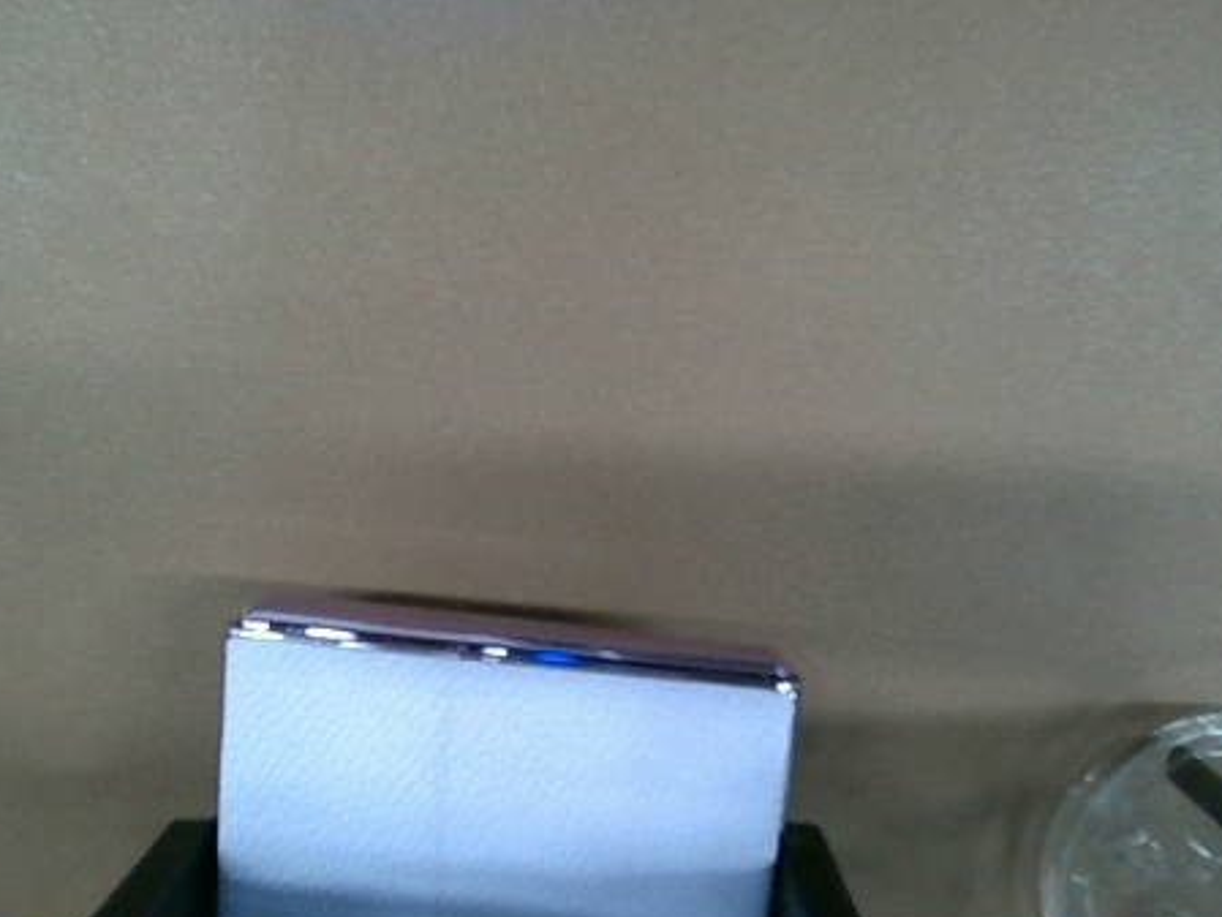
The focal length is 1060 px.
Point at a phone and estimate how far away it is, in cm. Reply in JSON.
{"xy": [502, 828], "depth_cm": 13.4}
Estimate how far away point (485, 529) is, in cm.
16.9
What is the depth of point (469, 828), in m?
0.13
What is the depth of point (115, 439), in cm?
16.3
